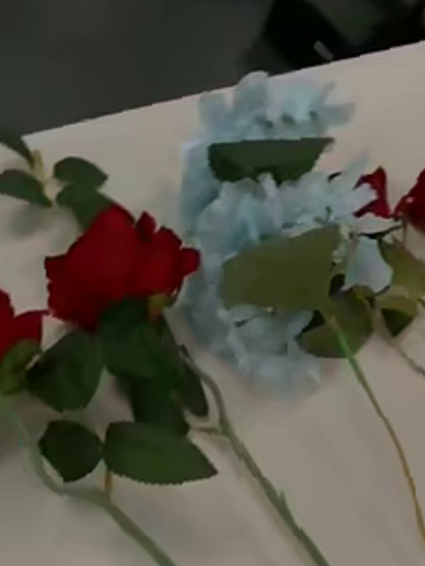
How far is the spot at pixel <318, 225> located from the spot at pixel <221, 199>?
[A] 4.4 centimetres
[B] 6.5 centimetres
[B] 6.5 centimetres
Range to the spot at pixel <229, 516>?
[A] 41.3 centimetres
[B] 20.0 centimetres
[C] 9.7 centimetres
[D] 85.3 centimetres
[A] 41.3 centimetres
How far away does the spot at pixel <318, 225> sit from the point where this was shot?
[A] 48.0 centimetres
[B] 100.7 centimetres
[A] 48.0 centimetres
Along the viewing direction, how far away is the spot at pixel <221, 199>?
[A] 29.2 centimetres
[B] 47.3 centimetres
[B] 47.3 centimetres
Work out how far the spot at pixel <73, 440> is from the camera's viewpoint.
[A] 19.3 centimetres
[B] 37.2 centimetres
[B] 37.2 centimetres
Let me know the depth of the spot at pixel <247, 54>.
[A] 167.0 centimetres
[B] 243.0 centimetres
[B] 243.0 centimetres
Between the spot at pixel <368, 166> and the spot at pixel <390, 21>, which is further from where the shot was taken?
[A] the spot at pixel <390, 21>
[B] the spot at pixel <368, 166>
[A] the spot at pixel <390, 21>
